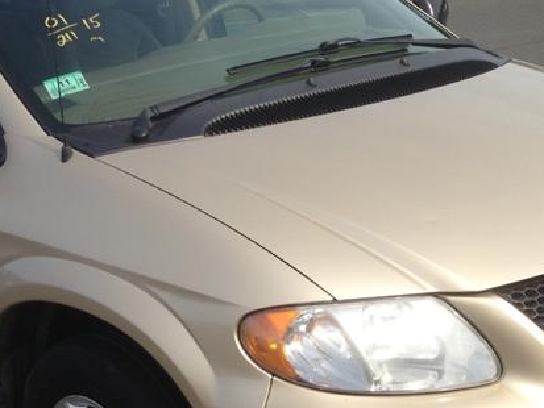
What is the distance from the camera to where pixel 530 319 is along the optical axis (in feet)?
8.98

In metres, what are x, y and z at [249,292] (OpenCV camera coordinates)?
(-0.05, 0.19, 2.72)

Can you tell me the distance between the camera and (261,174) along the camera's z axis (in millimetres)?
3029

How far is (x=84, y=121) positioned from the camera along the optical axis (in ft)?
10.9

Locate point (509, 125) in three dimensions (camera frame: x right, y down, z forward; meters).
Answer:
(0.63, -0.21, 3.42)

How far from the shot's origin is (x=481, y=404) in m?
2.66

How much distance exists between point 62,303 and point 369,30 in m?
1.53

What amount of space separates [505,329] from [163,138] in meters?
1.02

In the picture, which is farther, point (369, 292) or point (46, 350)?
point (46, 350)

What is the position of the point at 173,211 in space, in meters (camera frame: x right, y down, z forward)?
(-0.23, 0.02, 2.91)

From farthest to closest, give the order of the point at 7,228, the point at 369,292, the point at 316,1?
the point at 316,1, the point at 7,228, the point at 369,292

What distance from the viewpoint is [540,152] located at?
3273 mm

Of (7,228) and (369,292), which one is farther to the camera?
(7,228)

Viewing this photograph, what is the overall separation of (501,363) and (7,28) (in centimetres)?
171

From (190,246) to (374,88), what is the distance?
990 millimetres

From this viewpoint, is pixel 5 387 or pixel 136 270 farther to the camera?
pixel 5 387

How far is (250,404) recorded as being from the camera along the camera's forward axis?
8.84 ft

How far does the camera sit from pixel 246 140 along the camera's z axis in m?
3.23

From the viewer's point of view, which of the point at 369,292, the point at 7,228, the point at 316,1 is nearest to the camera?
the point at 369,292

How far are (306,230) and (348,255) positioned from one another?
0.39 ft

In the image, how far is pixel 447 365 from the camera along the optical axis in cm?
269

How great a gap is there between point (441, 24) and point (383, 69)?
0.92 m

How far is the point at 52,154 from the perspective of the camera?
3207 mm
